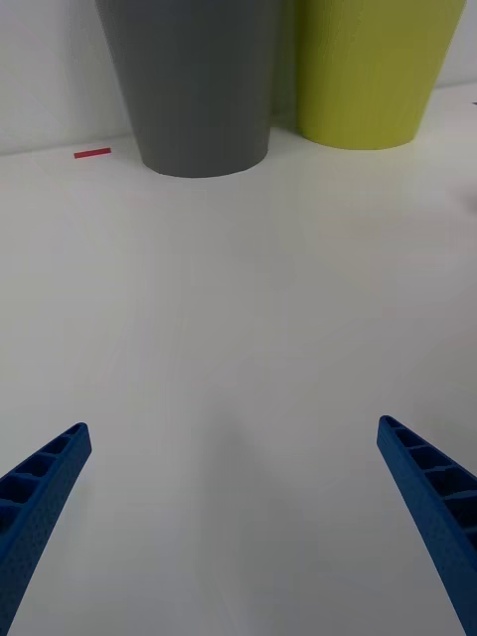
Give me the range from the camera to pixel (444, 605). Answer in a sentence.
Answer: The depth at pixel (444, 605) is 14.9 cm.
Give me the range from the camera to pixel (321, 184). Answer in a sentence.
Answer: The depth at pixel (321, 184) is 42.7 cm.
Give me the range from the camera to pixel (364, 250). Answer in a sentence.
Answer: The depth at pixel (364, 250) is 32.8 cm.
